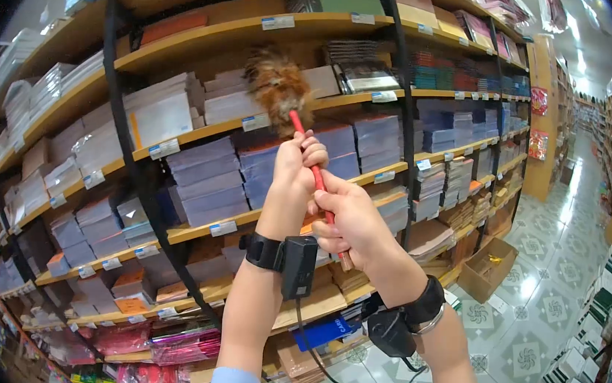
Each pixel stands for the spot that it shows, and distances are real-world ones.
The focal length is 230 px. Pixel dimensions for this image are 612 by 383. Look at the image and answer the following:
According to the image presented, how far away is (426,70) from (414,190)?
516 millimetres

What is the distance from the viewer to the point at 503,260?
1441 mm

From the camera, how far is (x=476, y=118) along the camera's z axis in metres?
0.921

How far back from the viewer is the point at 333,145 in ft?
3.245

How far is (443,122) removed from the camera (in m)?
0.882

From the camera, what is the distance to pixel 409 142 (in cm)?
78.0

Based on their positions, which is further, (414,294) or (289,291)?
(289,291)

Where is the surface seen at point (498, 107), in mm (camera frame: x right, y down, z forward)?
(1183, -539, 970)

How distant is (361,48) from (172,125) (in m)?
0.693

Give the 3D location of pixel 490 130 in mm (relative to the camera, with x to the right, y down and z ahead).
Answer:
(1127, -393, 1030)

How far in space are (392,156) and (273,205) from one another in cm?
67.0

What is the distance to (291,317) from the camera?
0.946 metres

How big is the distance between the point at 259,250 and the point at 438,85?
103.6 cm

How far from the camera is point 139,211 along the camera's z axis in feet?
1.806

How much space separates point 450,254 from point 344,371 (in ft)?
4.067

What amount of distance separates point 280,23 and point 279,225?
54.1cm

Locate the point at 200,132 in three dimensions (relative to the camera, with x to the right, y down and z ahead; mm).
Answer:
(-273, -153, 535)

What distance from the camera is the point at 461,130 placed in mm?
920

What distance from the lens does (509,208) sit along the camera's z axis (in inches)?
71.79
